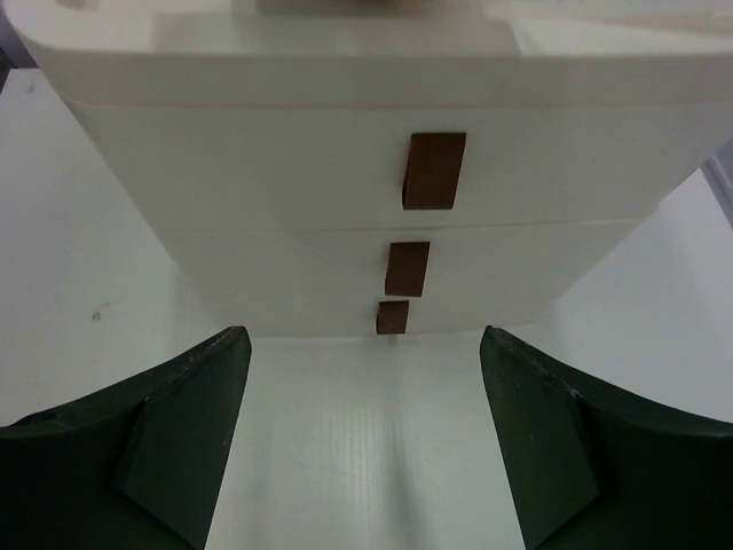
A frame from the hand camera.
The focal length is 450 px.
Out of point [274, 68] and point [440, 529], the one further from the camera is point [440, 529].
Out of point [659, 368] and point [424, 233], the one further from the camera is point [659, 368].
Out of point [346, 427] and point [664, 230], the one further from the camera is point [664, 230].
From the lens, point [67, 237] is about 377 millimeters away.
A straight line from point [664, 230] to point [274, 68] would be 415 millimeters long.
